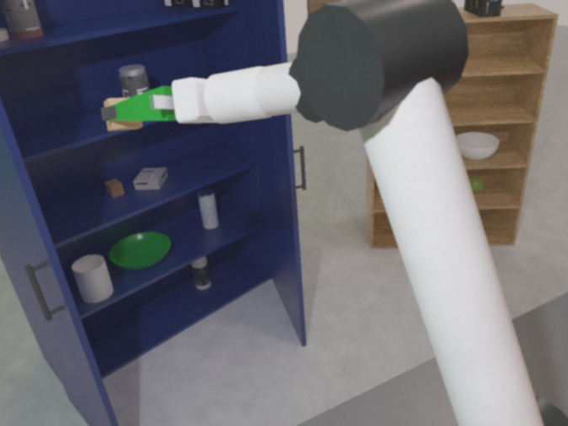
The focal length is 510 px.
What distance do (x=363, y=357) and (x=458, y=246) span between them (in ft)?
4.443

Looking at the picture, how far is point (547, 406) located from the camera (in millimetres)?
288

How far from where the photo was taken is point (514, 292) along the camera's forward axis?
5.642ft

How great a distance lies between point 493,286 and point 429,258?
37 mm

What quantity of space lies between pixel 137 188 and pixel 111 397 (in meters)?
0.605

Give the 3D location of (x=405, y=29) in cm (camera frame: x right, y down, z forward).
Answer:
(5.4, -8.1, 22.3)

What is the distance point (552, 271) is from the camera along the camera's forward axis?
180.1 centimetres

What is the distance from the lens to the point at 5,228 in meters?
1.098

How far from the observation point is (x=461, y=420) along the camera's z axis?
0.904 feet

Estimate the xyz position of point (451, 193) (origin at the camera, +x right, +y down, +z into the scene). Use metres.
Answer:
(0.081, -0.009, 0.242)

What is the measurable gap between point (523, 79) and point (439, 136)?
1.792 m

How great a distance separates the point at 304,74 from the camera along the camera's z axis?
25.6 centimetres

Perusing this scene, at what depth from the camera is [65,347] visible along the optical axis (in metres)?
1.152

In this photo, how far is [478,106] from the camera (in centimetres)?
184.1

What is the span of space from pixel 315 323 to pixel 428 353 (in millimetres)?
368

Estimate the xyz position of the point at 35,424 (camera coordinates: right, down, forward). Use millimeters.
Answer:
(-676, 576, 1412)

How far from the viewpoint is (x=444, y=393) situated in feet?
1.667
